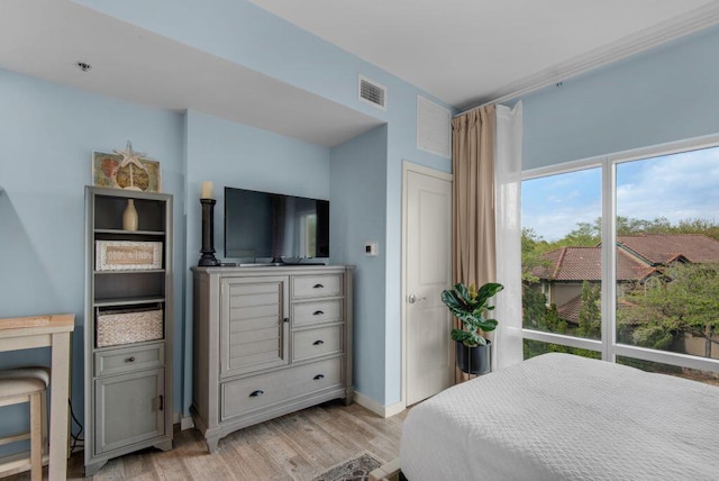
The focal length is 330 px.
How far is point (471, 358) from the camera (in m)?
2.744
